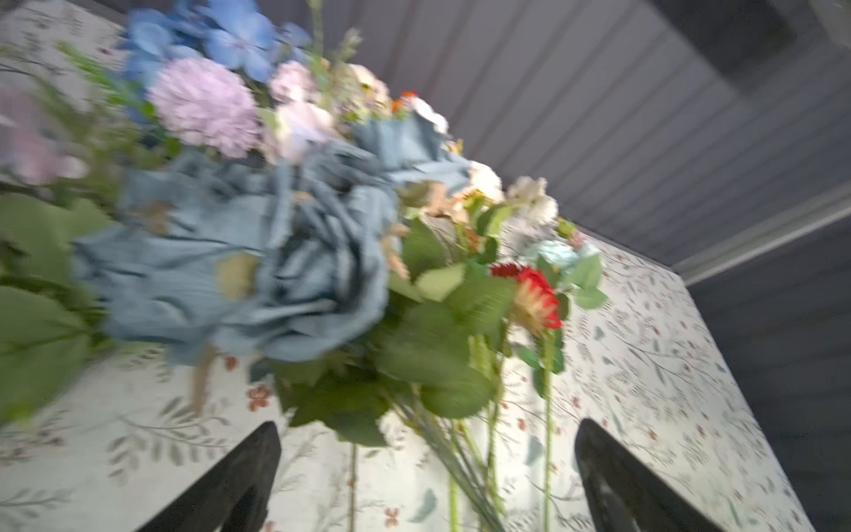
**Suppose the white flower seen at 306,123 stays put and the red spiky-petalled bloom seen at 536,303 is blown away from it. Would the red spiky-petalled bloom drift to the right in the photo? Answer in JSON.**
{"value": "yes"}

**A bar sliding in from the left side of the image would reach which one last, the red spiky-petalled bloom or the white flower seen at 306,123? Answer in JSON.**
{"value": "the red spiky-petalled bloom"}

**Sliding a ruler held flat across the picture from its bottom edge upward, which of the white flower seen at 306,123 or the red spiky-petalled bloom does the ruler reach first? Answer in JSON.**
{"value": "the red spiky-petalled bloom"}

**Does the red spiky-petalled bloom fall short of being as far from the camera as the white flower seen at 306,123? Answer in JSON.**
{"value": "no"}

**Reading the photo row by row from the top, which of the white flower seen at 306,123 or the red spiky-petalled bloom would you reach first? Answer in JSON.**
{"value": "the white flower"}

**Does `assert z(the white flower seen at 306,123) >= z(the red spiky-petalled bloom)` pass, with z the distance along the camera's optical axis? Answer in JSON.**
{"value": "no"}

